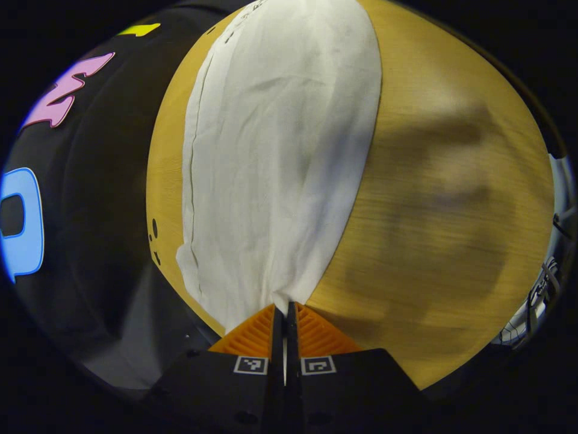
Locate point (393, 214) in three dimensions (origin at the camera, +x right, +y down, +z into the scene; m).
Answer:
(0.052, -0.002, 0.086)

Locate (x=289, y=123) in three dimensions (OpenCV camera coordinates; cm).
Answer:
(0.0, -7.3, 11.7)

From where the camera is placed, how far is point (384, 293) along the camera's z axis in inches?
3.60

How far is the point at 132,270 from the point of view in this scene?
0.44 metres

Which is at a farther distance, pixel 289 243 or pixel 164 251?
pixel 164 251

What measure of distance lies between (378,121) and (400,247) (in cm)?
7.5

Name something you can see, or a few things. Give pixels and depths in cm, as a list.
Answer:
- wooden table (444, 199): 6.7 cm
- white trousers (274, 157): 12.9 cm

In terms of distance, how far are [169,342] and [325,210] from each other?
2.163 feet

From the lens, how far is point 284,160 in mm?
125

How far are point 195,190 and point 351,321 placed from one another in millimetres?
223

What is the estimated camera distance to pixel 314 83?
0.10 m

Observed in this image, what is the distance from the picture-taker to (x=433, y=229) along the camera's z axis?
0.238 ft

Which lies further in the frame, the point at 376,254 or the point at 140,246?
the point at 140,246

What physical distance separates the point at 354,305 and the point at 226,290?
0.497 ft

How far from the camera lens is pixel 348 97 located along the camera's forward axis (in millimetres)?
85

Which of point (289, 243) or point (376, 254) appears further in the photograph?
point (289, 243)

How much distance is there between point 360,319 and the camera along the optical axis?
0.10m

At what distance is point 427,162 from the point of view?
70 mm
